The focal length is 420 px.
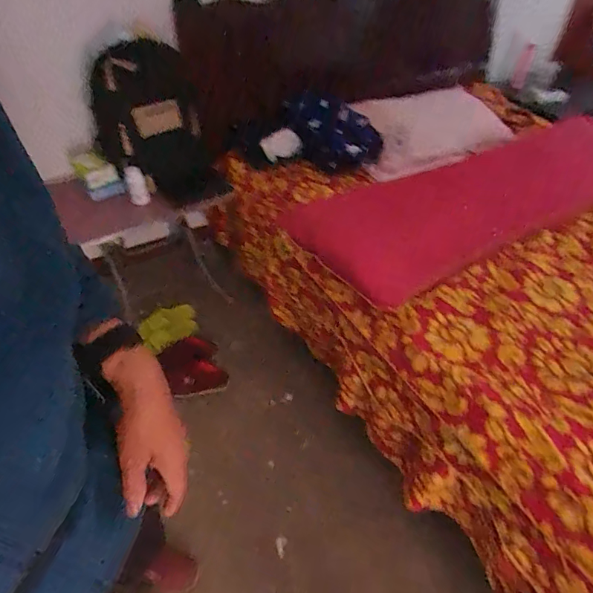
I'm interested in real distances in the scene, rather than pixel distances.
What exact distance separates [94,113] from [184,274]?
68.9 centimetres

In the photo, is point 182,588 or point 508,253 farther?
point 508,253

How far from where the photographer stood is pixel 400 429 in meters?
1.058

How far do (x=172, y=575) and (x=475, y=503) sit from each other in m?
0.740

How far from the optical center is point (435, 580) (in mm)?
1038

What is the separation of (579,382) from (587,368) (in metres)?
0.044

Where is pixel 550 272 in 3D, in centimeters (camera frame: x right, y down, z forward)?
(75.4, -7.2, 124.3)

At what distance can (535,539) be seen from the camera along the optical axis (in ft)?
2.487

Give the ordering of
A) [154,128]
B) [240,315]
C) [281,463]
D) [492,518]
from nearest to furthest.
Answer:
[492,518] < [154,128] < [281,463] < [240,315]

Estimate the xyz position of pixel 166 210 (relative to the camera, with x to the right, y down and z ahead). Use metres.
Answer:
(-0.520, -0.342, 1.667)

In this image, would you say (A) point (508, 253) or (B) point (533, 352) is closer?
(B) point (533, 352)

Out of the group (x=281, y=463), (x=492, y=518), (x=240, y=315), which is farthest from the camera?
(x=240, y=315)

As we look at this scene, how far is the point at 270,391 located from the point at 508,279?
2.711 feet

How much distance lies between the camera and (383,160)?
160.7cm

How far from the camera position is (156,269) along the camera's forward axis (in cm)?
175.1

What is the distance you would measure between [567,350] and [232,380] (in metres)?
1.013

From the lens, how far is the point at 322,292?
1.153m

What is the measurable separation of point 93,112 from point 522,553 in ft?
4.910

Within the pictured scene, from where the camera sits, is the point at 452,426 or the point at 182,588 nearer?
the point at 452,426

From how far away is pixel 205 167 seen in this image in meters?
1.503

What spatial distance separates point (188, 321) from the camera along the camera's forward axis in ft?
5.218

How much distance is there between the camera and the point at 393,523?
44.95 inches

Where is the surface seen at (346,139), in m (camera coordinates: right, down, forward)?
(0.177, -0.554, 1.473)
